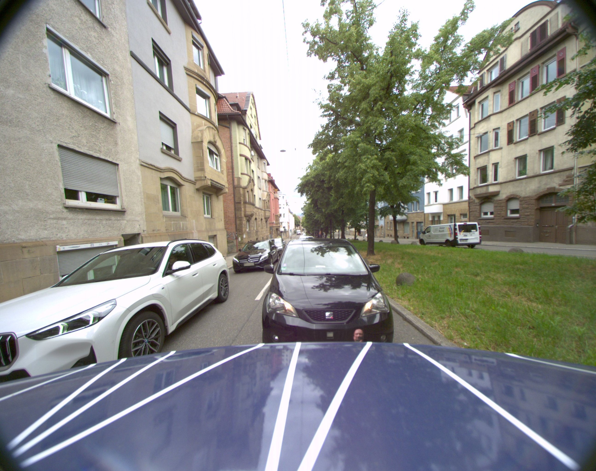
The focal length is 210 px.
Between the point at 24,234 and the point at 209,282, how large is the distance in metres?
4.73

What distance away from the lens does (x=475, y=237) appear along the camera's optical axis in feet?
46.6

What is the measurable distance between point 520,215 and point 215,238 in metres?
25.2

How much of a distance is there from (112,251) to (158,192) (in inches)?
140

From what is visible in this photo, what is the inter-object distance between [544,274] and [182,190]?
48.5 ft

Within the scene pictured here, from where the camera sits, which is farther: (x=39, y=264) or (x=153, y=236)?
(x=153, y=236)

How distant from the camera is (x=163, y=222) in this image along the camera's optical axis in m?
9.94

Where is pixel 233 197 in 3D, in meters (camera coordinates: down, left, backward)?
(-4.28, 7.05, -22.30)

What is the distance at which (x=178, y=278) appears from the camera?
10.8ft

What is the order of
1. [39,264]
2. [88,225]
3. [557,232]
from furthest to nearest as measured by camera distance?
[557,232]
[88,225]
[39,264]

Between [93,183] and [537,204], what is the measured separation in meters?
27.3

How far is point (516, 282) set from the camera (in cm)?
499

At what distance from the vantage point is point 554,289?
429 centimetres

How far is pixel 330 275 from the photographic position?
4.07 metres

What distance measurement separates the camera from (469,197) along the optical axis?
911 inches

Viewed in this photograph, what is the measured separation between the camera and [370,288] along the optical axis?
289cm

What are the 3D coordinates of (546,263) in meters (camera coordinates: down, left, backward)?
(0.84, -8.15, -6.90)

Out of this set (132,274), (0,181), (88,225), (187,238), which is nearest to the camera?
(132,274)

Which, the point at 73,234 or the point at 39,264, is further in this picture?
the point at 73,234

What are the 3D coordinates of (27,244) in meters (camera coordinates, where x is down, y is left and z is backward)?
(0.16, 6.54, -5.05)

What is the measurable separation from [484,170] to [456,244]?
44.1 ft

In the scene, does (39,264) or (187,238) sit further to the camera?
(187,238)

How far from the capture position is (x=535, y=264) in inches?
263
